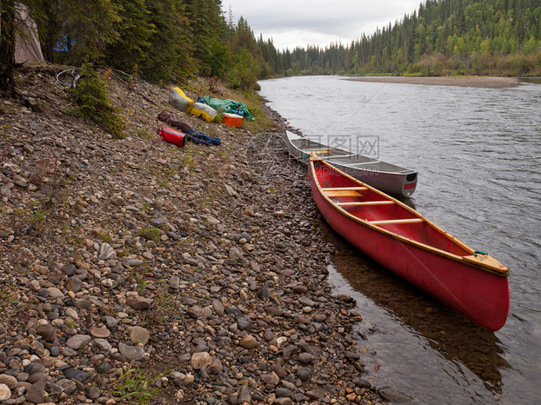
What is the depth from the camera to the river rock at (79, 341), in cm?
383.0
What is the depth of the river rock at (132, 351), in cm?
401.2
